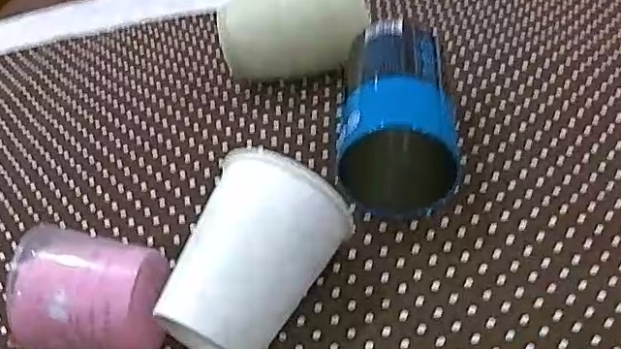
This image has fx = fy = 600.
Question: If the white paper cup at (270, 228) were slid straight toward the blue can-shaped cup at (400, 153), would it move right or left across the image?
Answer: right

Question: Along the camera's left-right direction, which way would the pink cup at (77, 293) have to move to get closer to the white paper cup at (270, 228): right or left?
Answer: right

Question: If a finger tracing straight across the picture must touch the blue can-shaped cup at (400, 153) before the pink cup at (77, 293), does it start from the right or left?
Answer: right

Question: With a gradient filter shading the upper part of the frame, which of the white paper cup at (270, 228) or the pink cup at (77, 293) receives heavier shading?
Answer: the white paper cup

